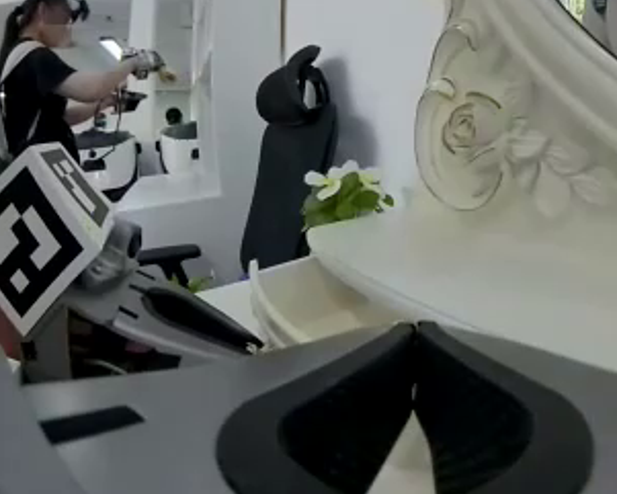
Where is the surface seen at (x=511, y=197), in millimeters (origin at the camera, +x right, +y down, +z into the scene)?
(165, -35, 215)

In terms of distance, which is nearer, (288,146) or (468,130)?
(468,130)

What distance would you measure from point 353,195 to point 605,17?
0.299 metres

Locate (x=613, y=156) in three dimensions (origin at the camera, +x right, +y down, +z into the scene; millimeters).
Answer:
(192, -50, 127)

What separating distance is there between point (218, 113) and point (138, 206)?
1.308 feet

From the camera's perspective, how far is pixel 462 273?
20.0 centimetres

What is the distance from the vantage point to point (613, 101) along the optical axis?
10.8 cm

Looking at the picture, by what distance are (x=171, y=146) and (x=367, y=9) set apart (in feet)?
6.893

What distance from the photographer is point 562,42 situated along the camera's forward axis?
124mm

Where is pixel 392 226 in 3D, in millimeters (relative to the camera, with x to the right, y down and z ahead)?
(85, -20, 313)

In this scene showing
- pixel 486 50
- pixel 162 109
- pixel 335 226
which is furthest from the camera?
pixel 162 109

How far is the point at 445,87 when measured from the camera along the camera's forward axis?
0.246 metres

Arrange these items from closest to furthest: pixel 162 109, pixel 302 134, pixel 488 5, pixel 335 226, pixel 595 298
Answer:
pixel 595 298 < pixel 488 5 < pixel 335 226 < pixel 302 134 < pixel 162 109

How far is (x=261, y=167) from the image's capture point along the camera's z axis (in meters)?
0.920

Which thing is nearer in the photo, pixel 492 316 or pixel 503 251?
pixel 492 316

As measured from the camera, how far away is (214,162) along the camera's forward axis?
42.91 inches

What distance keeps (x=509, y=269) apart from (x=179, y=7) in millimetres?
3699

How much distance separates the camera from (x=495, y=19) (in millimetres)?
165

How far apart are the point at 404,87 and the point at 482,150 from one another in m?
0.288

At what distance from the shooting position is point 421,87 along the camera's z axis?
1.308 feet

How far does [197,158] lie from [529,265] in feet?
7.816

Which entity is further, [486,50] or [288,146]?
[288,146]

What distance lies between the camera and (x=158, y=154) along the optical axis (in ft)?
9.148
